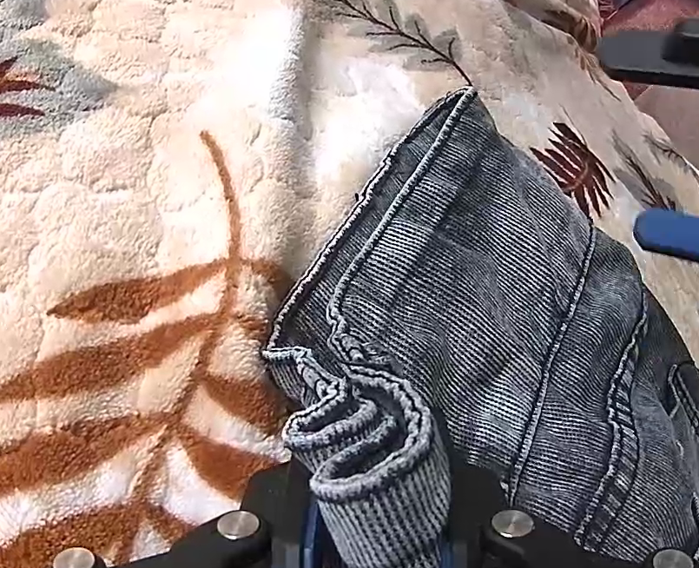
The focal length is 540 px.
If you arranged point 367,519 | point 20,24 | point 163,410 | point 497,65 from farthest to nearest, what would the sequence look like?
1. point 497,65
2. point 20,24
3. point 163,410
4. point 367,519

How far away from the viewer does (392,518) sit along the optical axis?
83 millimetres

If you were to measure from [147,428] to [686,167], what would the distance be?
1.969 feet

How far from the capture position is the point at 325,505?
0.085m

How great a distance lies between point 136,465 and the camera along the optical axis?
0.101m

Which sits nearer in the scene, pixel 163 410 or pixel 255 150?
pixel 163 410

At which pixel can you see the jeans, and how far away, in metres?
[506,298], 0.154 metres

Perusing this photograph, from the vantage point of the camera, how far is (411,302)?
0.142 m

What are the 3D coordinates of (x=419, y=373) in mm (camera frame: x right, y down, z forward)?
(18, 22, 132)

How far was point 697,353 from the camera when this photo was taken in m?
0.298

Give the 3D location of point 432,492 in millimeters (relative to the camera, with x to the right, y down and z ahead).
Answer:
(14, 36, 87)

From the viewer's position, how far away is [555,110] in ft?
1.096

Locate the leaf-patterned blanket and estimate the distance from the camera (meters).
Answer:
(38, 175), 0.115 meters

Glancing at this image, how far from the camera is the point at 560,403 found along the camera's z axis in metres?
0.145

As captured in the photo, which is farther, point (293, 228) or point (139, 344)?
point (293, 228)

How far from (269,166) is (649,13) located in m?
0.636

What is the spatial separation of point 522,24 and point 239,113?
0.932ft

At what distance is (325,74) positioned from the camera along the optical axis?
0.648ft

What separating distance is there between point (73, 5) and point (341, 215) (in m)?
0.117
